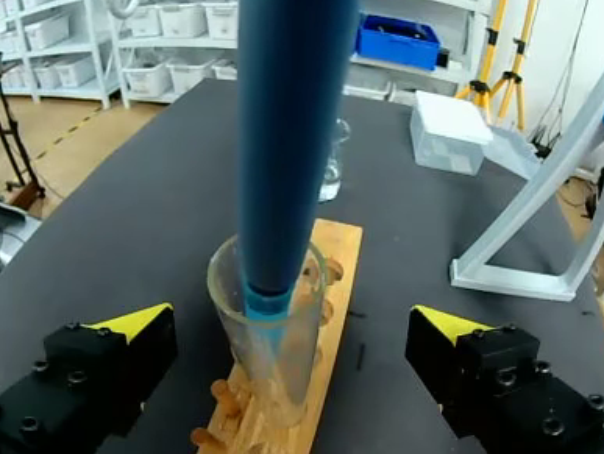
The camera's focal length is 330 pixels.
Estimate, in the real 3D scene, the distance from the spot at (x=158, y=300) to the spot at (x=350, y=353). (Unit: millimeters)
Answer: 173 millimetres
Which has the lower depth value, the pale stand at (x=536, y=230) or the spot at (x=350, y=353)?
Answer: the spot at (x=350, y=353)
What's the z-distance of the spot at (x=420, y=203) from the camera? (Unit: millimeters)
Answer: 388 millimetres
